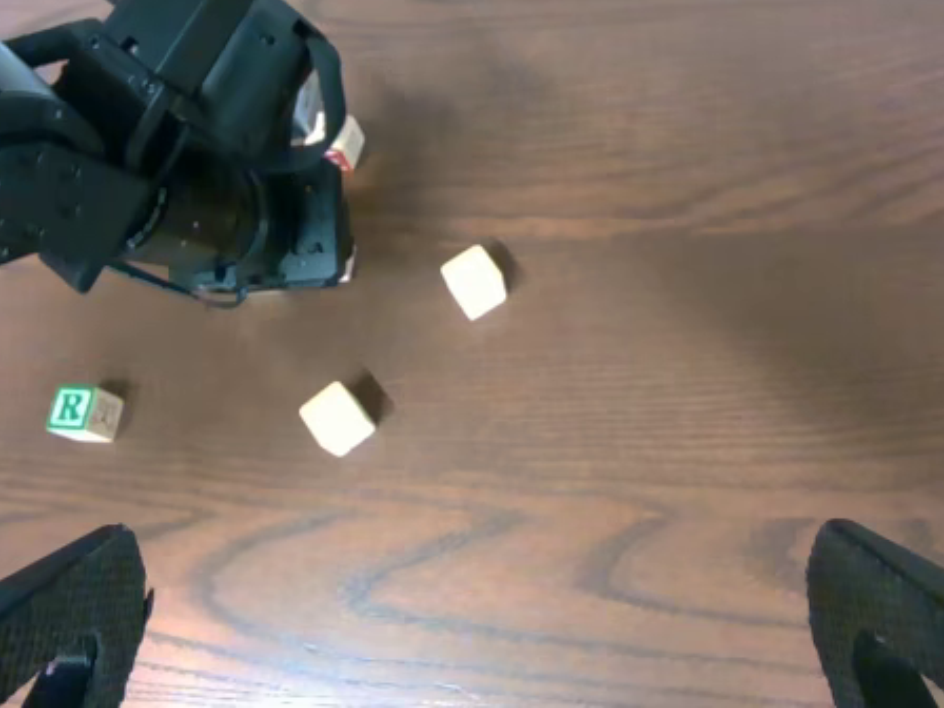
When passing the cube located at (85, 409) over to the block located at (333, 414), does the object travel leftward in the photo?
no

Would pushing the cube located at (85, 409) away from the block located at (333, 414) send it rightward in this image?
no

